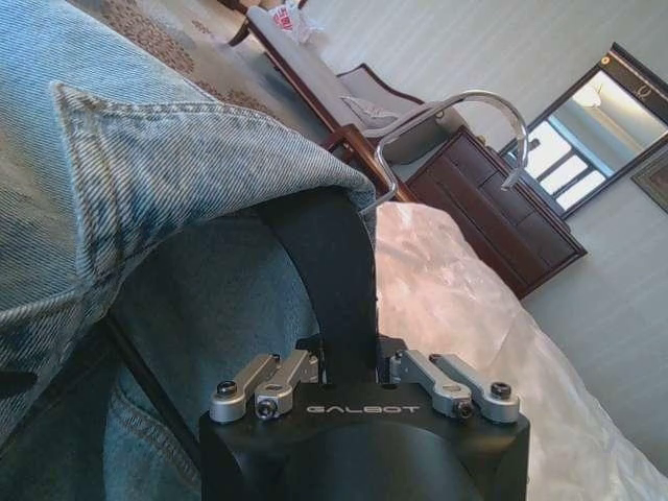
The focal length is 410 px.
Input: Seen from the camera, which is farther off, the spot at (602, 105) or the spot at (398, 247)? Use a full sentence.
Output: Of the spot at (602, 105) and the spot at (398, 247), the one farther from the camera is the spot at (602, 105).
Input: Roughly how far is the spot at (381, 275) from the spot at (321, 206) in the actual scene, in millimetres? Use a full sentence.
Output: The distance from the spot at (381, 275) to the spot at (321, 206) is 548 mm.
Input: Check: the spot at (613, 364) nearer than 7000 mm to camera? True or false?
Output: true
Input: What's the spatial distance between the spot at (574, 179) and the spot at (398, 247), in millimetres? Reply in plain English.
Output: Straight-line distance, the spot at (574, 179) to the spot at (398, 247): 2592 mm.
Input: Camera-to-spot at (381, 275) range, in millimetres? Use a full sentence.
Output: From the lens, the spot at (381, 275) is about 724 mm away.
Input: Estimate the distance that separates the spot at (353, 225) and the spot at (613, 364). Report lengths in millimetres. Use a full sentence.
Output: distance from the spot at (353, 225) to the spot at (613, 364) is roughly 3390 mm
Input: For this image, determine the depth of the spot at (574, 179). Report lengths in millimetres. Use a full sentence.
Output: The spot at (574, 179) appears at a camera distance of 2848 mm.
